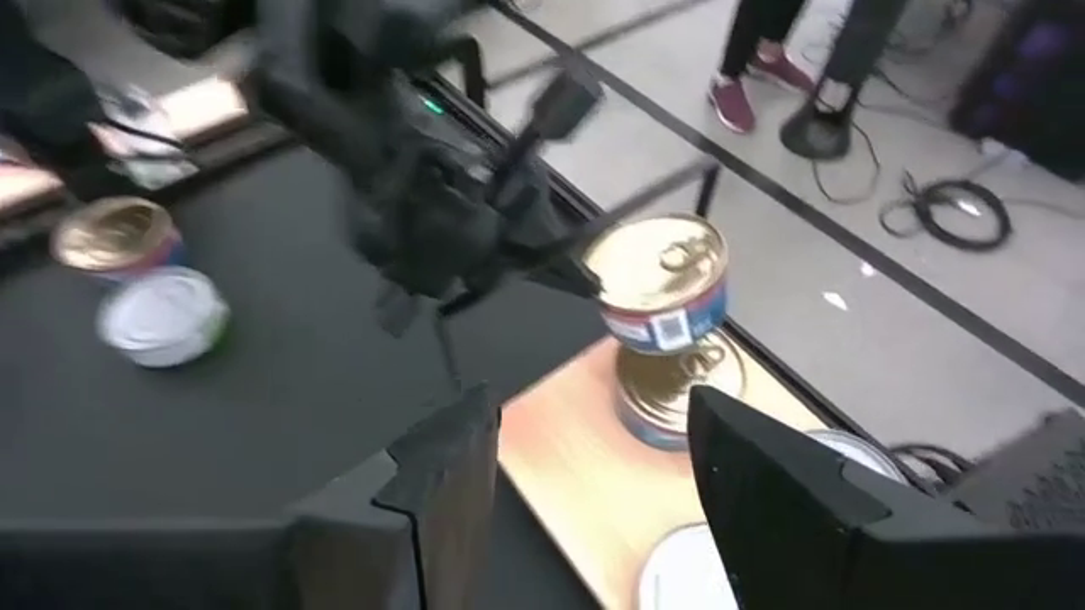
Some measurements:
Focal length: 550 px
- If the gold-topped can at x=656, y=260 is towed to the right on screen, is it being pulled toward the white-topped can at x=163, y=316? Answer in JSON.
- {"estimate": "no"}
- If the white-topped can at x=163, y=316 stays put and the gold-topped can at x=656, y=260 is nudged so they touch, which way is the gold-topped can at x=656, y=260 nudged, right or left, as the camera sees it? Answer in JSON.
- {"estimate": "left"}
